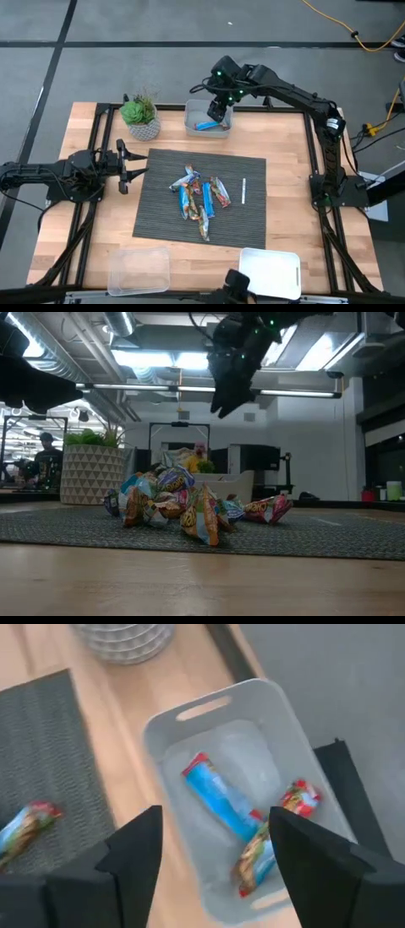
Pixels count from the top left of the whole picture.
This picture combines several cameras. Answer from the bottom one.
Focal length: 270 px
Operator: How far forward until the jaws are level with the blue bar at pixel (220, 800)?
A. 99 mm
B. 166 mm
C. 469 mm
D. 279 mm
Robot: B
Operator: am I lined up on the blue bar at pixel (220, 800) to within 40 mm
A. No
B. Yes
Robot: A
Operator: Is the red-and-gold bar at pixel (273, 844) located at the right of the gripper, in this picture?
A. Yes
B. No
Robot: A
